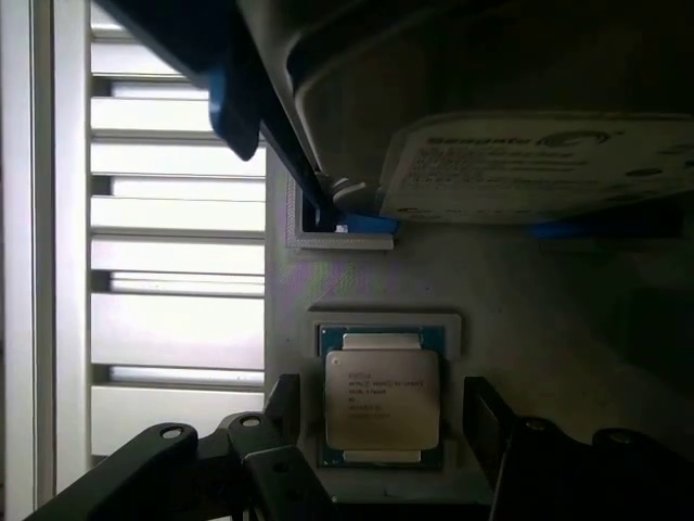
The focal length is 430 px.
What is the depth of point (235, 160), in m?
0.174
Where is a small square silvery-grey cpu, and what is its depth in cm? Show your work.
Position in the image: (382, 393)
Edges: (325, 399), (439, 399)
Apparent size = 439 - 325 = 114 px
Real size ≈ 4.2 cm
Depth = focal length × real size / apparent size = 430 × 4.2 / 114 = 15.8 cm
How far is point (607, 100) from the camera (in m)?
0.040
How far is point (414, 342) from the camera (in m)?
0.158
